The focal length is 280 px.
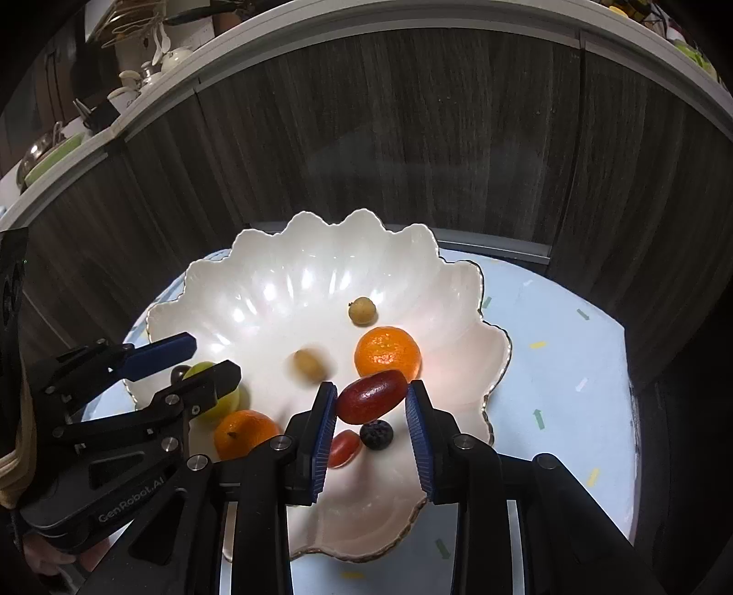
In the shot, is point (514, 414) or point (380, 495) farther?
point (514, 414)

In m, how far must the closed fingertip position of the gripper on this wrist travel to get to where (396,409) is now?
0.070

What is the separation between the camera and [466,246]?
0.416m

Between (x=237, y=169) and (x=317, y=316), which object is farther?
(x=237, y=169)

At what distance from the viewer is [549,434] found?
159 mm

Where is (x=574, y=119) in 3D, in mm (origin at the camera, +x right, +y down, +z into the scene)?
(251, -242, 215)

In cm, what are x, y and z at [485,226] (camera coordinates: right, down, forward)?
(17.5, -13.5, 39.1)

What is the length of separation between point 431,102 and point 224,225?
50.7cm

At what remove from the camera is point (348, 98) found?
300 mm

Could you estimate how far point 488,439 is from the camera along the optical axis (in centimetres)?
11.2

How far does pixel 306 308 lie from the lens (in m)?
0.267

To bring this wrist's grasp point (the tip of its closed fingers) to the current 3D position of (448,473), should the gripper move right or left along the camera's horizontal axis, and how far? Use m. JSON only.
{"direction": "right", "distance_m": 0.021}

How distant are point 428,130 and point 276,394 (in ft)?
1.165

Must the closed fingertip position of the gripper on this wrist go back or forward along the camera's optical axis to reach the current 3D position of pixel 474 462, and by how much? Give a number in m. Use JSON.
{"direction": "back", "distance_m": 0.061}

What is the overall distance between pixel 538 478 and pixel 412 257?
7.61 inches

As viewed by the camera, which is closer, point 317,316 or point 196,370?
point 196,370

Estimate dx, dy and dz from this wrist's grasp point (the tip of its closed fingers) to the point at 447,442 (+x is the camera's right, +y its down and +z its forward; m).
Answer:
(0.023, 0.004, -0.049)

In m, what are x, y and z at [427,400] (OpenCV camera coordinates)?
(0.022, 0.033, 0.104)

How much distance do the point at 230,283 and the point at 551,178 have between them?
1.361ft

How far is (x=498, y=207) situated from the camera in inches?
14.10

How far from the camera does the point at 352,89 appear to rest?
287 millimetres

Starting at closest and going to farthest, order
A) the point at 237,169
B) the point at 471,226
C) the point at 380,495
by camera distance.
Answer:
the point at 380,495 → the point at 471,226 → the point at 237,169

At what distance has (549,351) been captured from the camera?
203 mm

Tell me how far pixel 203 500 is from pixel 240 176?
0.542 meters

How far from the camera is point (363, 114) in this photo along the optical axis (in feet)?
1.032

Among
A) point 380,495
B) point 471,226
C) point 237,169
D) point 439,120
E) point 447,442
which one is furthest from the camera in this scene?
point 237,169

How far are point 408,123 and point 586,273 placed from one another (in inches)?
14.38
